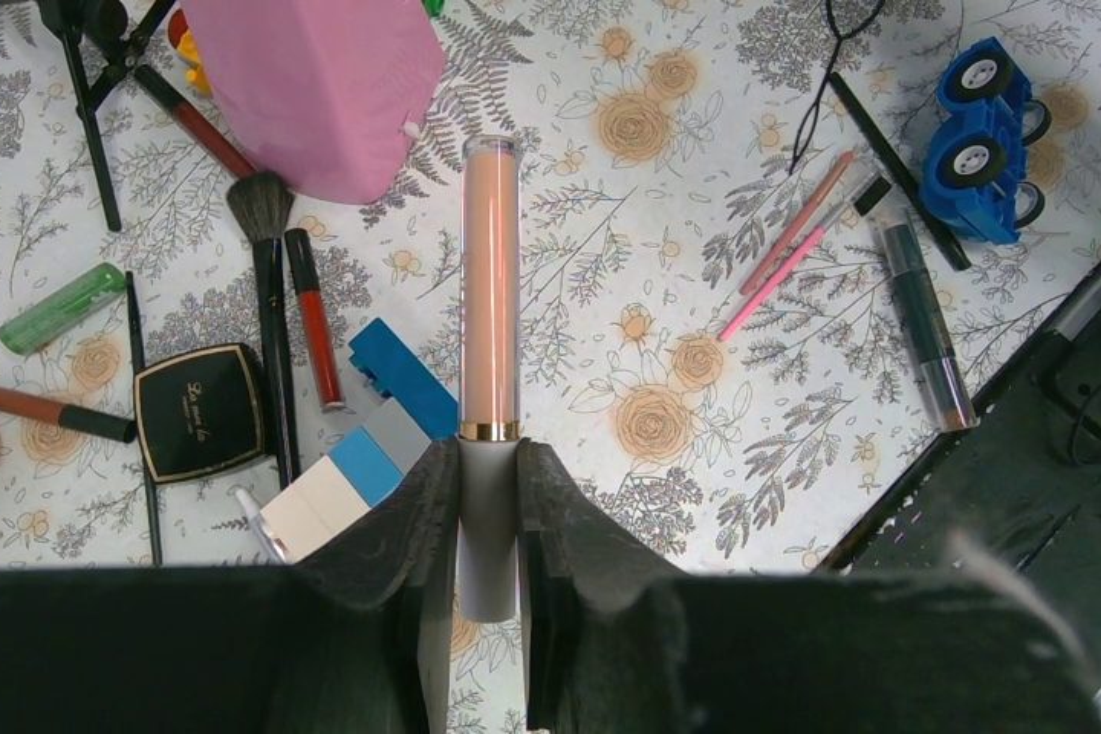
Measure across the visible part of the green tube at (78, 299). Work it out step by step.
Physical size: about 7.2 cm
Edge pixels: (5, 346), (123, 272)
Size in the image = sqrt((123 - 5)^2 + (346 - 272)^2) = 139 px
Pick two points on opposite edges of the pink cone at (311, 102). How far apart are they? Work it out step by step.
Physical size: about 11.7 cm
Edge pixels: (214, 102), (431, 102)
Size in the image = 431 - 214 = 217 px
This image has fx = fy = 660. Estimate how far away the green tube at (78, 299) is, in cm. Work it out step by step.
Distance = focal length * physical size / size in the image = 660 * 7.2 / 139 = 34.2 cm
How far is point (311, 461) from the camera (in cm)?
35.0
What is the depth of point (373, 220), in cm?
37.5
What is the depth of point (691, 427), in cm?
34.5
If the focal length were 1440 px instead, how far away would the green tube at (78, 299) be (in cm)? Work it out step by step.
Distance = focal length * physical size / size in the image = 1440 * 7.2 / 139 = 74.6 cm
